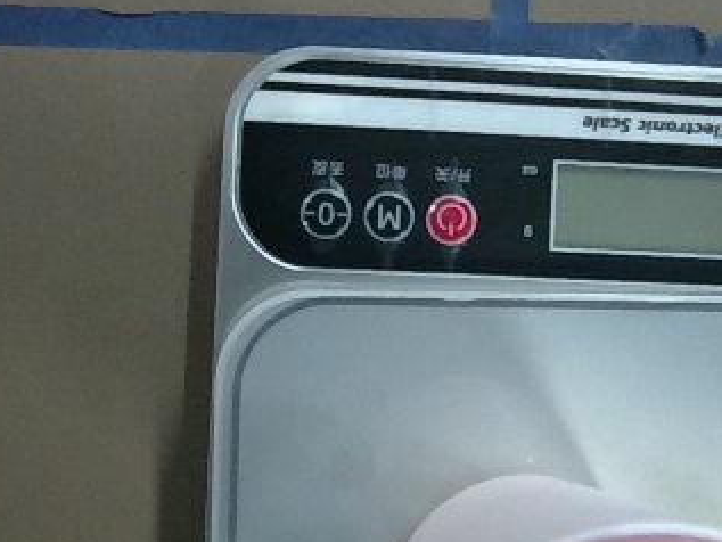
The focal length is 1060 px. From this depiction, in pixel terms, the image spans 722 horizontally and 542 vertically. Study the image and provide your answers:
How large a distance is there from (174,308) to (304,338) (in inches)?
1.73

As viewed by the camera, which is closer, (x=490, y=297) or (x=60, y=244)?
(x=490, y=297)

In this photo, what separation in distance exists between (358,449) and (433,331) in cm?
3.1

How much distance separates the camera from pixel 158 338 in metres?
0.261

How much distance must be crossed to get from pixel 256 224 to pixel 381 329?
0.038 meters

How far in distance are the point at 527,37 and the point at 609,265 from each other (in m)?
0.062

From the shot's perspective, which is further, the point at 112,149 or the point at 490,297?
the point at 112,149

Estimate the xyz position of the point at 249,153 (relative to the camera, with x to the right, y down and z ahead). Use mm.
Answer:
(-26, -27, 243)

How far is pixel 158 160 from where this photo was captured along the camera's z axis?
0.260 meters

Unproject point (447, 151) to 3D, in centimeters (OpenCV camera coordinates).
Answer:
(2.0, -2.8, 24.6)

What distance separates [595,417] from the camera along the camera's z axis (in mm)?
237

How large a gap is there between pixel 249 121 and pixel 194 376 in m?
0.065

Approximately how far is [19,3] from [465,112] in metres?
0.112

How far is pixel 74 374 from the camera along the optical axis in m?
0.260

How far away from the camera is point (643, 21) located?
0.876 feet

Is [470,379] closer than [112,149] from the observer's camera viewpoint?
Yes

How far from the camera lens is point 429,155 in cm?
24.5

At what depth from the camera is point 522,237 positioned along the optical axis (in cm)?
24.7

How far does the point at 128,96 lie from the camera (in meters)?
0.259

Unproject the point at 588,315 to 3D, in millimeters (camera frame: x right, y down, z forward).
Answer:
(51, 10, 237)

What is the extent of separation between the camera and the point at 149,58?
25.9cm
